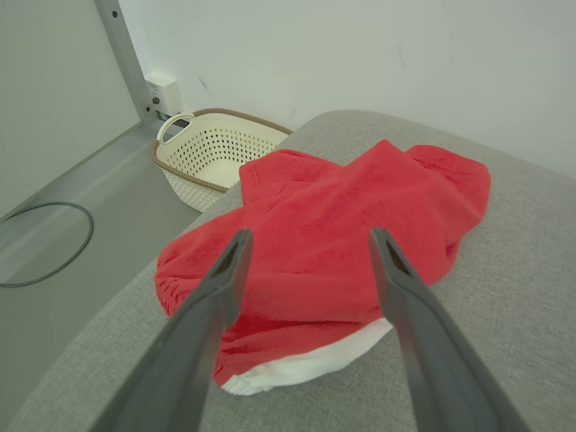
the surface at column 176, row 81 depth estimate: 64.5 cm
the surface at column 342, row 327 depth estimate: 13.8 cm
the surface at column 386, row 272 depth estimate: 8.3 cm
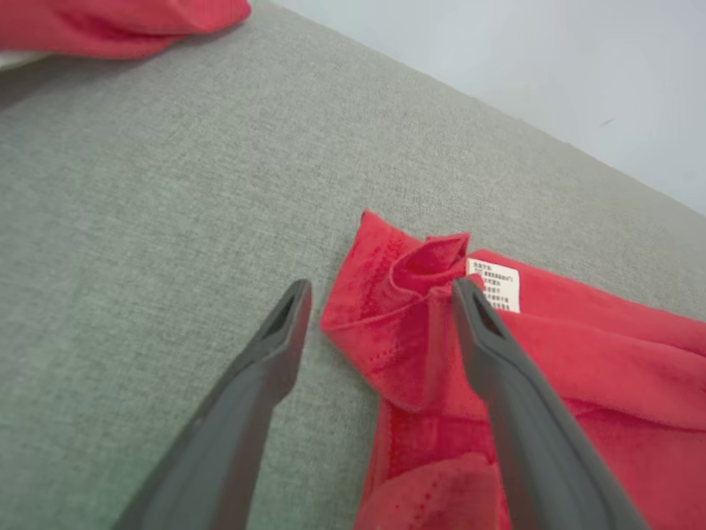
the surface at column 12, row 437 depth estimate: 8.6 cm
the surface at column 91, row 334 depth estimate: 10.1 cm
the surface at column 386, row 315 depth estimate: 10.7 cm
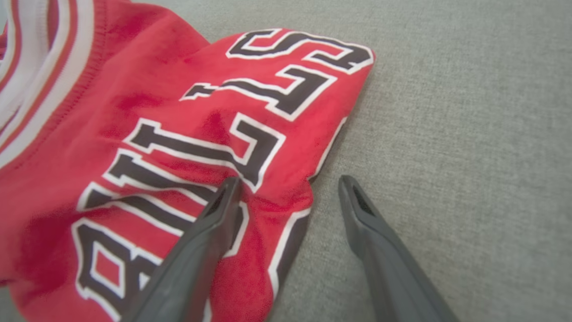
the surface at column 208, row 193 depth estimate: 9.7 cm
the surface at column 486, row 265 depth estimate: 6.9 cm
the surface at column 482, row 268 depth estimate: 6.9 cm
